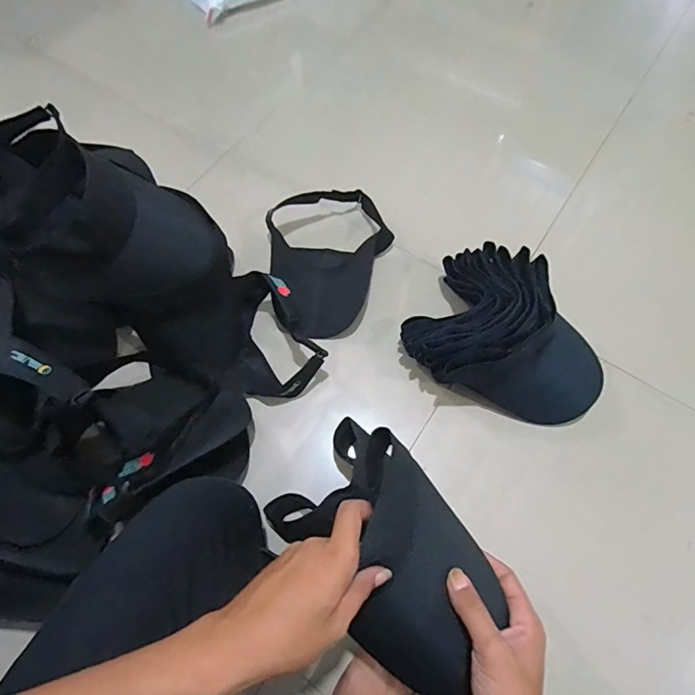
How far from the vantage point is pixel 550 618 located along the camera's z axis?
56.7cm

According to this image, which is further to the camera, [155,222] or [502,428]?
[502,428]

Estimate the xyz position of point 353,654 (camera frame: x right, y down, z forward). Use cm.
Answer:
(0.8, 37.2, 54.8)

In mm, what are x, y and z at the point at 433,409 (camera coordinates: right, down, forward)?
(129, 93, 682)

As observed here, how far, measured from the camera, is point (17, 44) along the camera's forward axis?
1.069 meters

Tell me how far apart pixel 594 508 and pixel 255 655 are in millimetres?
511

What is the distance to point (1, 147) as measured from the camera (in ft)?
1.930

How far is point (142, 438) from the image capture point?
633 mm

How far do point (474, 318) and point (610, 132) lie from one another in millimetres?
566

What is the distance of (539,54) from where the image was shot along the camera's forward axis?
101.1cm

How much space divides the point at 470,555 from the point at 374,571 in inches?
3.91

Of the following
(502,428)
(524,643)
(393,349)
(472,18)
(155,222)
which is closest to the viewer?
(524,643)

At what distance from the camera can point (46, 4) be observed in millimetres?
1088

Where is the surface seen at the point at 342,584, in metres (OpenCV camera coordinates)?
(-0.004, 0.178, 0.340)

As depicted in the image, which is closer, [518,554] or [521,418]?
[518,554]

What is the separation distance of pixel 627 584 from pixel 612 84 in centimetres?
93.7

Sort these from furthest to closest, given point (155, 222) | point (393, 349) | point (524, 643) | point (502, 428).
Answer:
point (393, 349)
point (502, 428)
point (155, 222)
point (524, 643)

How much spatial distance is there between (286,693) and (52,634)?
27.7cm

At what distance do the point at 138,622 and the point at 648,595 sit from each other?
1.989 ft

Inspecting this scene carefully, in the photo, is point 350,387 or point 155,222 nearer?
point 155,222

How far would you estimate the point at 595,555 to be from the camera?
59.7cm

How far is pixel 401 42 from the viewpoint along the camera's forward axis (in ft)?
3.406

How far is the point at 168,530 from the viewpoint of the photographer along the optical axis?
0.473 m
